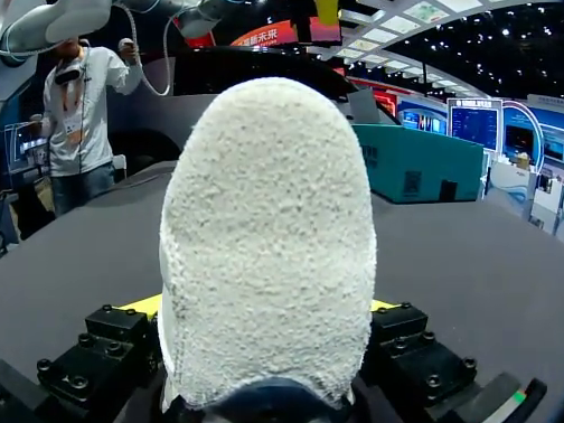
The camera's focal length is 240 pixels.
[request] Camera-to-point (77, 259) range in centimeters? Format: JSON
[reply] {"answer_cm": 18.5}
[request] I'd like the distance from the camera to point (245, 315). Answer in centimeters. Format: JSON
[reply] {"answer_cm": 5.0}
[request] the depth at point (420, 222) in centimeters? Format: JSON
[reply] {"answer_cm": 32.5}
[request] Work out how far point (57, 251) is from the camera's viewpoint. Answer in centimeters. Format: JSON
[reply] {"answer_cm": 19.1}
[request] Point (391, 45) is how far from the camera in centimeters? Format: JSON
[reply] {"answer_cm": 464.8}
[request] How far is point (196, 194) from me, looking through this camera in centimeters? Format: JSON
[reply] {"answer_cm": 5.4}
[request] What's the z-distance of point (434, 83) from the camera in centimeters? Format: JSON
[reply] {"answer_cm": 506.7}
